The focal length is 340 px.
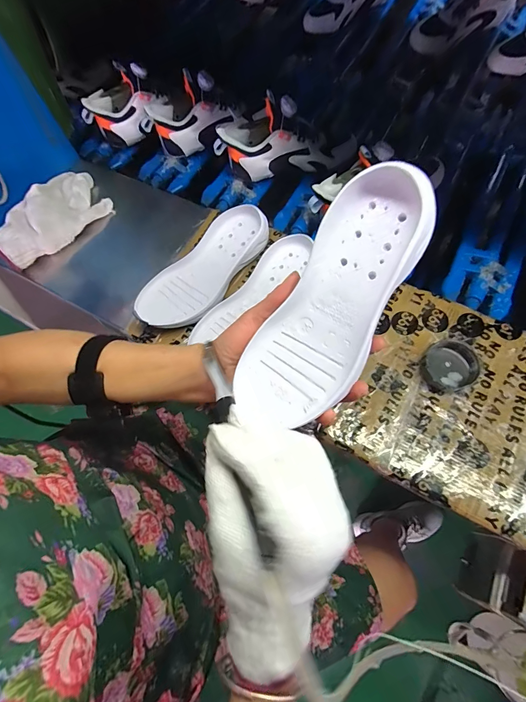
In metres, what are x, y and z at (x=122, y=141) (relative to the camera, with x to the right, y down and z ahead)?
(-0.263, -0.392, 0.642)

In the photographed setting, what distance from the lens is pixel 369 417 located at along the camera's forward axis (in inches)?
16.01

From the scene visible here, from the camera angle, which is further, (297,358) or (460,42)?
(460,42)

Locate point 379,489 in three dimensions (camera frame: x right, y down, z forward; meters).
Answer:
(0.345, 0.413, 1.018)

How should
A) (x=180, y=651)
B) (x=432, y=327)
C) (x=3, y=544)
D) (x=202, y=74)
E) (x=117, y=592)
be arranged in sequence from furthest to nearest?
(x=202, y=74) > (x=432, y=327) > (x=180, y=651) > (x=117, y=592) > (x=3, y=544)

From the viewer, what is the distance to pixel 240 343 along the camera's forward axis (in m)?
0.30

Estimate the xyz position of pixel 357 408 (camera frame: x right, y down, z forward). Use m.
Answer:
(0.114, 0.069, 0.413)

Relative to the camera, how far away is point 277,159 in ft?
1.82

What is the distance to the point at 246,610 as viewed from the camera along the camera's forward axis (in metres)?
0.20

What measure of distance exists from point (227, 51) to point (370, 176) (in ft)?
2.47

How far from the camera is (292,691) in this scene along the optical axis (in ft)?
0.68

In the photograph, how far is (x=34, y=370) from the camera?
12.91 inches

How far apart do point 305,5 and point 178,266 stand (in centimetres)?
73.7

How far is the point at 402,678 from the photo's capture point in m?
0.79

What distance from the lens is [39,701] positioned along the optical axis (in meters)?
0.17

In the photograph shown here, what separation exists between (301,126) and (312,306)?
0.40 metres

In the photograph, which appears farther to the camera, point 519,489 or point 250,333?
point 519,489

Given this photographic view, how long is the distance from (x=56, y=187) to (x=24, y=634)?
58.3cm

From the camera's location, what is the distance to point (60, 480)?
261mm

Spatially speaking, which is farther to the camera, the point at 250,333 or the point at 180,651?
the point at 180,651

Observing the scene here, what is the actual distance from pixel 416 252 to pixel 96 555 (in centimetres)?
31.1

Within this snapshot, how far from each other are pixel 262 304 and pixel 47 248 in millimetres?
405

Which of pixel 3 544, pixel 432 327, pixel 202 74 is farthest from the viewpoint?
pixel 202 74
